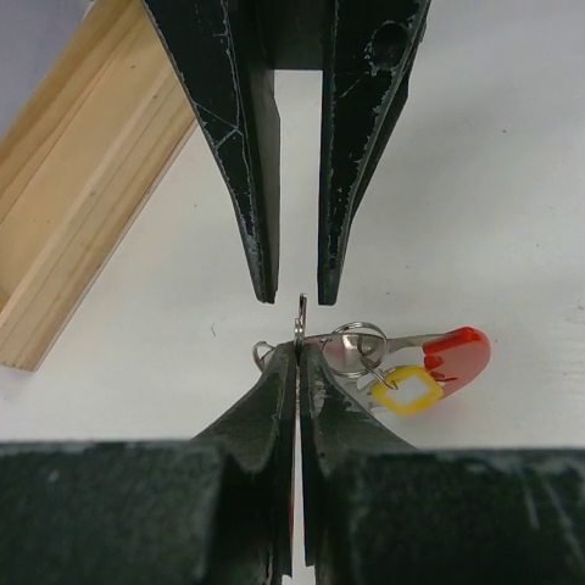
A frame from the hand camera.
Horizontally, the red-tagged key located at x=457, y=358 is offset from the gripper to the right.
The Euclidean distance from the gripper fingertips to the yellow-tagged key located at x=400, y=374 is 0.05 metres.
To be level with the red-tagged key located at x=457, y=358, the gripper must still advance 0.01 metres.
